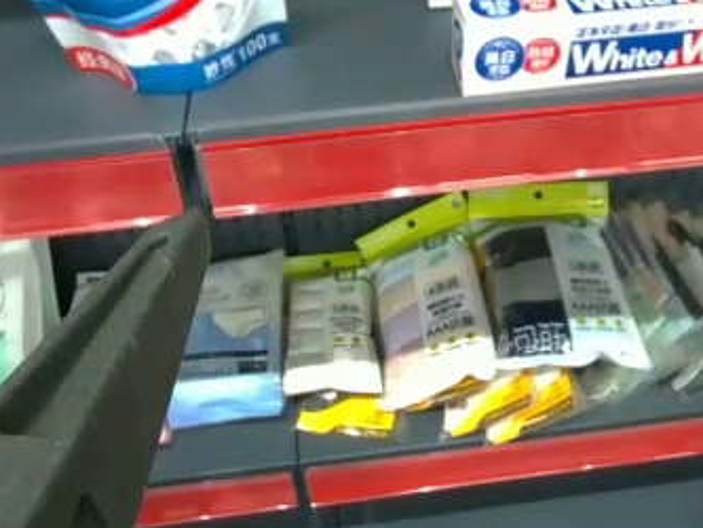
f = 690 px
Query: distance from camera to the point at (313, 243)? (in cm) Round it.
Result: 82 cm
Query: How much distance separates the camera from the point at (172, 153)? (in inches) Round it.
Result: 14 in
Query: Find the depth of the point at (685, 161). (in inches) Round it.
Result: 14 in
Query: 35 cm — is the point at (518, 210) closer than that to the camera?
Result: No
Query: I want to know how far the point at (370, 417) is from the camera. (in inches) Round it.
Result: 27 in
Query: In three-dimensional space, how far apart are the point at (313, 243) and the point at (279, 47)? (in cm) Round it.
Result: 42 cm
